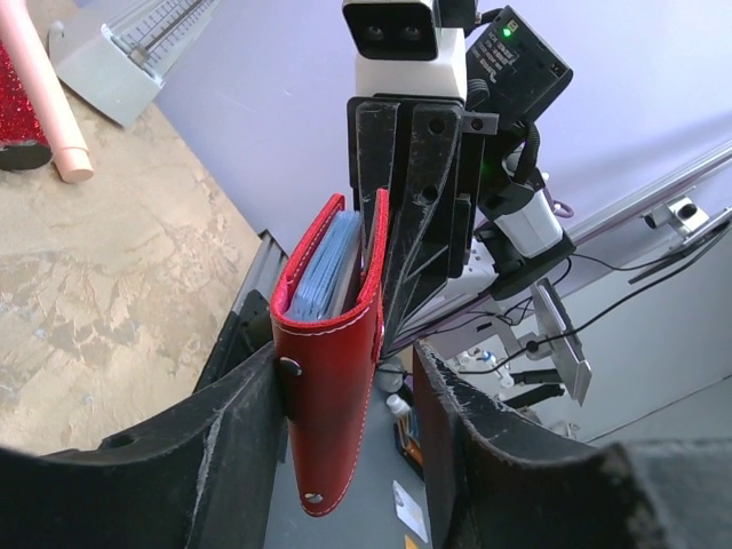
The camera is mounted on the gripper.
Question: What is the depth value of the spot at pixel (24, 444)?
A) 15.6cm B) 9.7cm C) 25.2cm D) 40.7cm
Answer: C

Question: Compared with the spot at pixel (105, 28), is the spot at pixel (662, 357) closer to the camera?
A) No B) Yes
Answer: A

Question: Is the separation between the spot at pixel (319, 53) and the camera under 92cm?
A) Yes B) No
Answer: A

